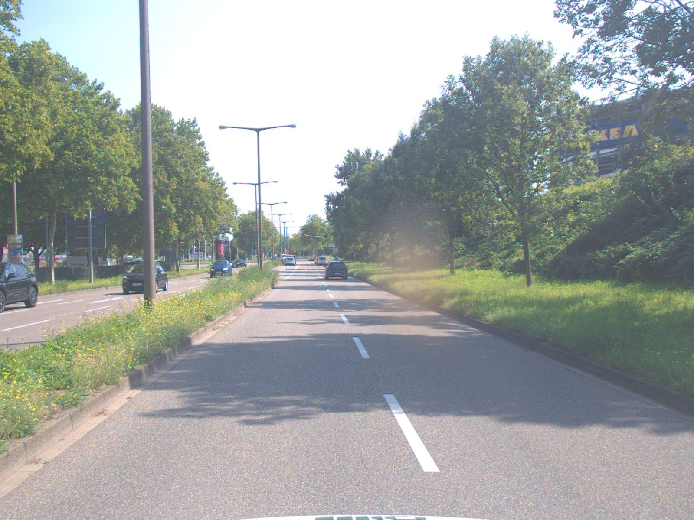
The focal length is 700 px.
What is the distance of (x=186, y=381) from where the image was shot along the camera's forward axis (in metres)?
8.89

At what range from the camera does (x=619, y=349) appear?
9813 mm

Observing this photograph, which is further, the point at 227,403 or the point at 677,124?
the point at 677,124

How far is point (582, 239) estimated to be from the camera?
2920 cm

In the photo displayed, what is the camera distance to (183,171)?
6209cm

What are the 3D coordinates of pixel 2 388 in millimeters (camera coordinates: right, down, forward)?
(-3285, 1164, 6628)

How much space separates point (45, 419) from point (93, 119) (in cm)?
3595

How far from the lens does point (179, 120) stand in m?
63.4

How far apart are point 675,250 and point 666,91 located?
31.3 ft

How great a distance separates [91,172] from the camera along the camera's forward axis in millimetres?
38916

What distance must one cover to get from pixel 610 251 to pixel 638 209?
3585 millimetres

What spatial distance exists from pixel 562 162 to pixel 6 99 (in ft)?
65.4

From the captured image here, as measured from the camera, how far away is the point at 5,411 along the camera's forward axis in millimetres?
5544

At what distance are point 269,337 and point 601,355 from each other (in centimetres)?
634

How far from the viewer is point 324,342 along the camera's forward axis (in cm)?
1305

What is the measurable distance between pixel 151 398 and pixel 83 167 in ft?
113

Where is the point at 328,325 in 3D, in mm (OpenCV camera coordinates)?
(-446, 1460, 16319)

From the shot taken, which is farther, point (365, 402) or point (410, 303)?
point (410, 303)

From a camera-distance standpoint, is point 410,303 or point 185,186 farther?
point 185,186

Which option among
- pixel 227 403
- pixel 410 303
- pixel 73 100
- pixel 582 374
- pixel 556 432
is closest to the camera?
pixel 556 432

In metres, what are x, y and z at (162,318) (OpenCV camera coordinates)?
(-2.89, 0.88, 10.93)

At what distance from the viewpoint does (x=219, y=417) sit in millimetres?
6758

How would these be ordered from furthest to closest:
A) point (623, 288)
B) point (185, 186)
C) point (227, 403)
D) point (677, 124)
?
point (185, 186)
point (623, 288)
point (677, 124)
point (227, 403)
